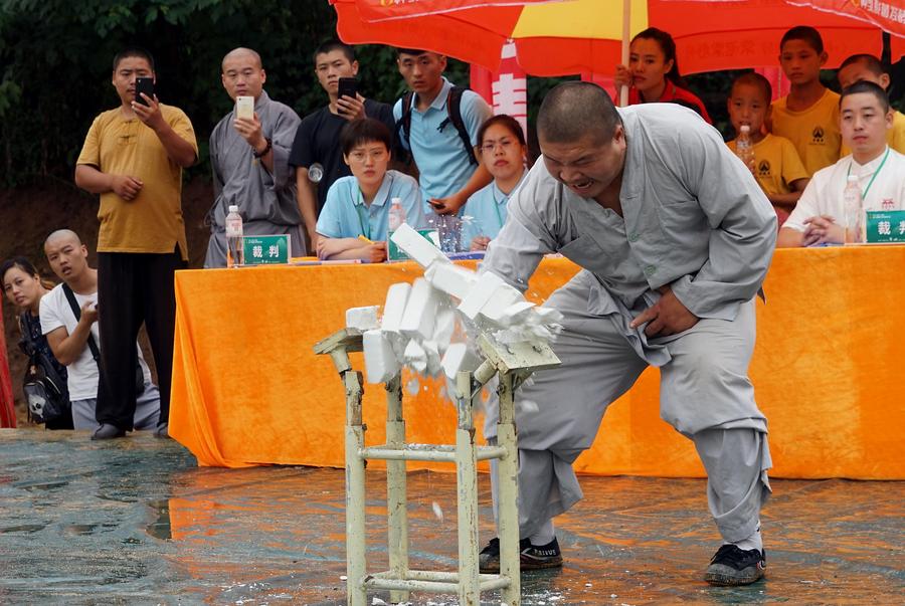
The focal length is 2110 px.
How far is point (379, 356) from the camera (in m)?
4.718
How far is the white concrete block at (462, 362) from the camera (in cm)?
467.0
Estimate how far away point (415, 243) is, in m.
4.829
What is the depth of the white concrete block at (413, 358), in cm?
470.3
